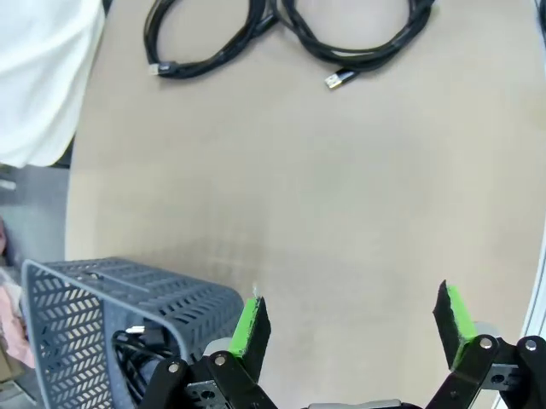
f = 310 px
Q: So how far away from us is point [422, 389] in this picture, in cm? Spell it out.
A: twenty-six centimetres
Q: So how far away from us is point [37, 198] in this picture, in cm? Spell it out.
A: one hundred seventy-three centimetres
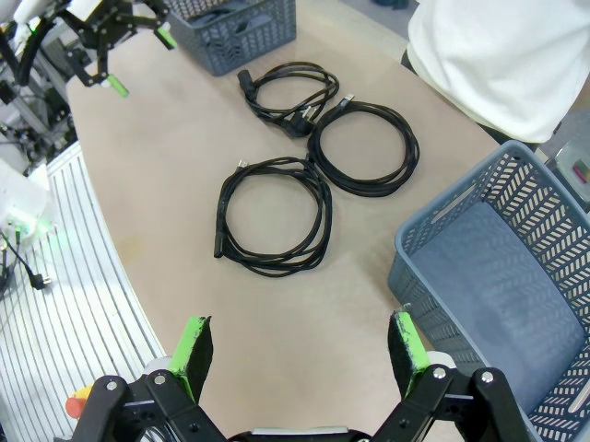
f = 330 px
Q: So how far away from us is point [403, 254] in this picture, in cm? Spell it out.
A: twenty-nine centimetres
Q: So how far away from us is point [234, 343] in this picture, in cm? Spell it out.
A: thirty-nine centimetres
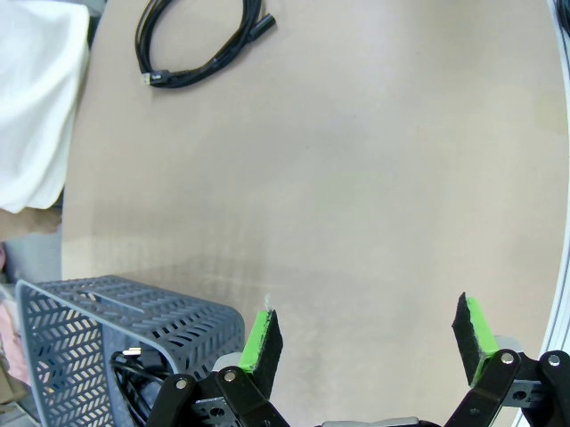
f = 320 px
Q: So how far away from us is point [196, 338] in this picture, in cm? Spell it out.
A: twenty-two centimetres
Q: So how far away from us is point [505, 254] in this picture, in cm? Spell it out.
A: twenty-four centimetres
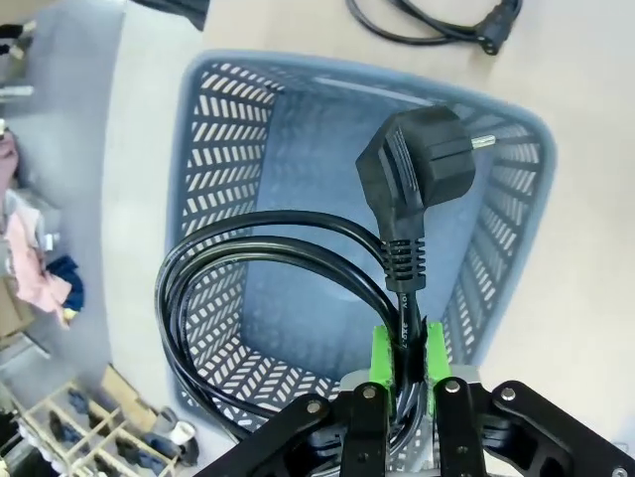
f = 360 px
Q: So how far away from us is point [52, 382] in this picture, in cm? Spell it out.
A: two hundred forty-five centimetres
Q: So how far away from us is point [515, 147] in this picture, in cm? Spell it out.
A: twenty-one centimetres
